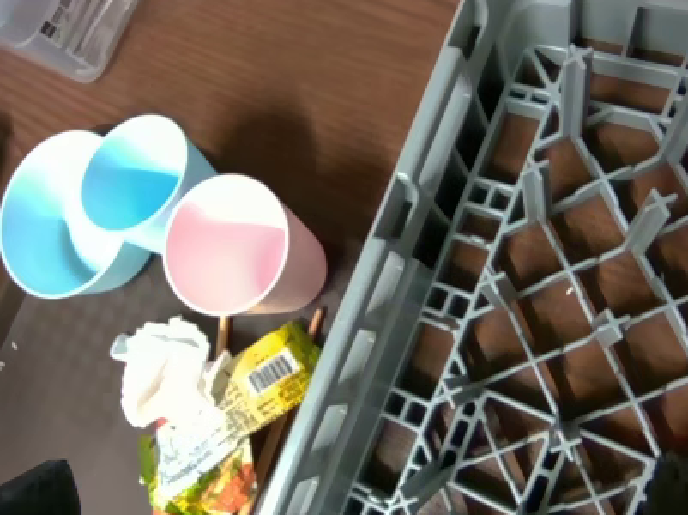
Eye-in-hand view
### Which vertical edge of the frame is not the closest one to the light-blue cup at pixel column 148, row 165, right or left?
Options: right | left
right

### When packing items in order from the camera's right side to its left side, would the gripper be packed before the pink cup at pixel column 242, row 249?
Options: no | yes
yes

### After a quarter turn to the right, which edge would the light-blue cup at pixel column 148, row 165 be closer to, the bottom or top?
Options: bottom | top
top

